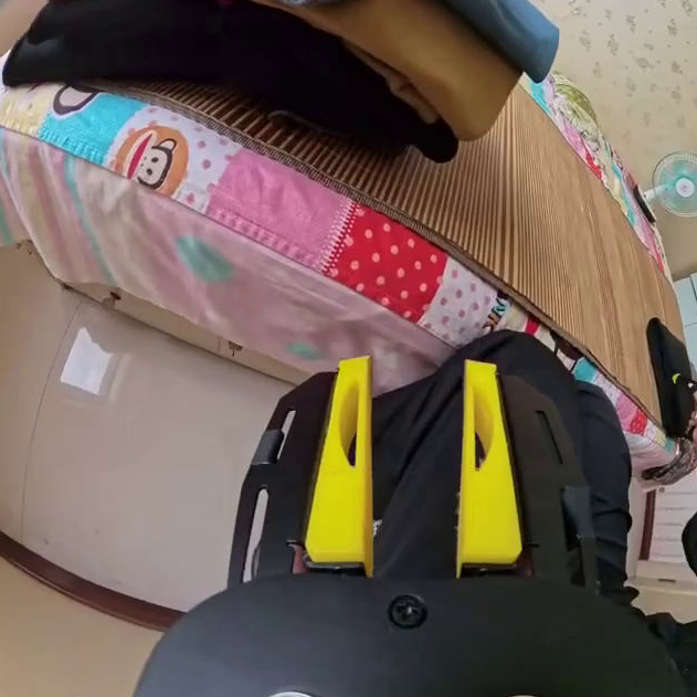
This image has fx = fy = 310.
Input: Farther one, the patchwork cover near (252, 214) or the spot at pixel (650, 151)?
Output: spot at pixel (650, 151)
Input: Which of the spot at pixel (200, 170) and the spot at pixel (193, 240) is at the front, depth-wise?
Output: spot at pixel (200, 170)
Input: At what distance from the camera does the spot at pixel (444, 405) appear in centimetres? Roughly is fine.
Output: 34
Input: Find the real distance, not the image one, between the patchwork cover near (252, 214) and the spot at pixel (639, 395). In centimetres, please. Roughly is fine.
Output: 93
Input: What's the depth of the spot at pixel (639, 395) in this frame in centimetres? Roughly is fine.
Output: 57
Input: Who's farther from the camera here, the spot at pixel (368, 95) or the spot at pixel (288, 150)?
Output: spot at pixel (288, 150)
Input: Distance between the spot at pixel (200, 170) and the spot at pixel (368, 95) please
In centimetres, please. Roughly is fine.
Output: 18
